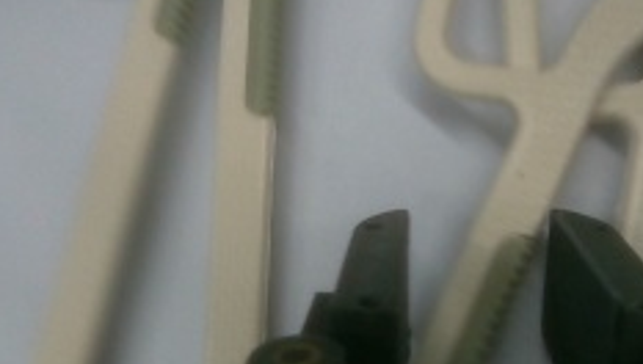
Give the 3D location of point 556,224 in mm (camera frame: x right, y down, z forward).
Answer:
(35, 6, 84)

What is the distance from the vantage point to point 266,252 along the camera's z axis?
102 millimetres

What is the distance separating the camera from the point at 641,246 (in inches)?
3.25

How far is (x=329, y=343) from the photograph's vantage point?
0.233ft

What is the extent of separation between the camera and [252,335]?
9.9 centimetres

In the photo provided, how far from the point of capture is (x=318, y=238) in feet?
0.34

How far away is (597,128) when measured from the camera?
9.1cm

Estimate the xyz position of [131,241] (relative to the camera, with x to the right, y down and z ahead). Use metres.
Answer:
(-0.034, 0.011, 0.115)

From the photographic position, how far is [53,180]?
5.63 inches

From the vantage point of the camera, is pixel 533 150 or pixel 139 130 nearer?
pixel 533 150

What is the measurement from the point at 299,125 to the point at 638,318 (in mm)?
82

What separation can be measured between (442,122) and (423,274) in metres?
0.04

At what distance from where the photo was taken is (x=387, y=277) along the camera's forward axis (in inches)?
3.05

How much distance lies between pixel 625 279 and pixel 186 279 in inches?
3.04

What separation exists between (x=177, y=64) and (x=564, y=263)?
0.08 meters

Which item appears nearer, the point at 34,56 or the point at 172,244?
the point at 172,244

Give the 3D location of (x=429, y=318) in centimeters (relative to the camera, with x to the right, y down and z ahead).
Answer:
(1.7, 2.2, 9.3)

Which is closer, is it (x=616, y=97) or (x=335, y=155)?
(x=616, y=97)

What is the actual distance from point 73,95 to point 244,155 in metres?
0.06

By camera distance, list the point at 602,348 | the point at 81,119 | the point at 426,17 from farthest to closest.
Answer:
the point at 81,119, the point at 426,17, the point at 602,348

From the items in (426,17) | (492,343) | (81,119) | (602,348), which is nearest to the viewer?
(602,348)

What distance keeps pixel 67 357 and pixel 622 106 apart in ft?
0.33

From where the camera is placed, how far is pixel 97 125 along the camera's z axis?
13.0 centimetres
